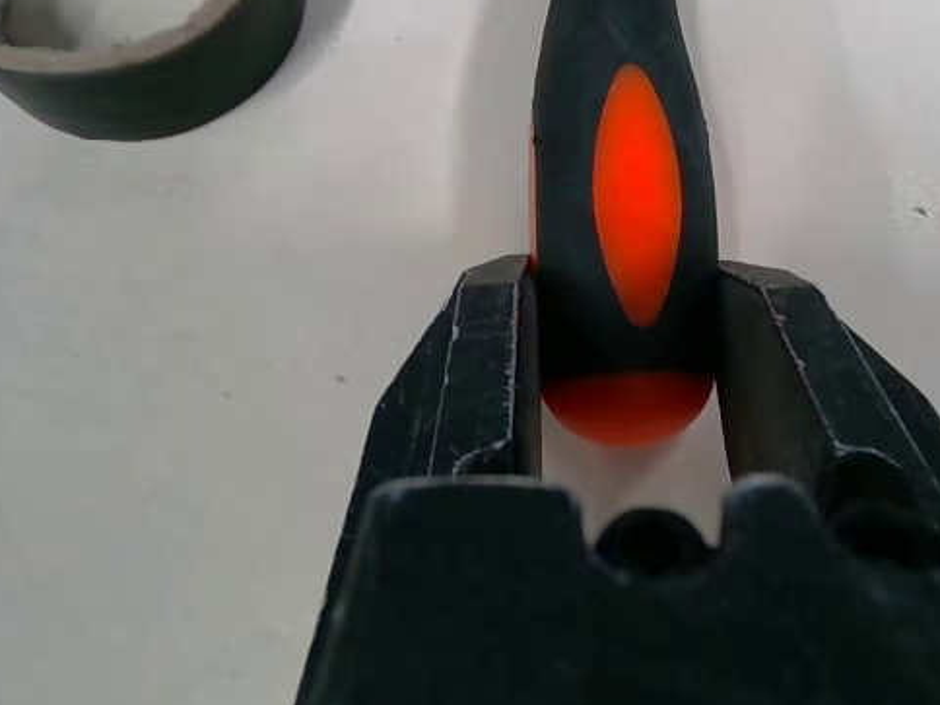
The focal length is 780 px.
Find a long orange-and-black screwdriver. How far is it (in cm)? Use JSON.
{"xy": [612, 148], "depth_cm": 10.0}
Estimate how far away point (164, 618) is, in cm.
9.6
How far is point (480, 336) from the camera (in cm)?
8.0
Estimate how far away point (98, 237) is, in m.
0.113
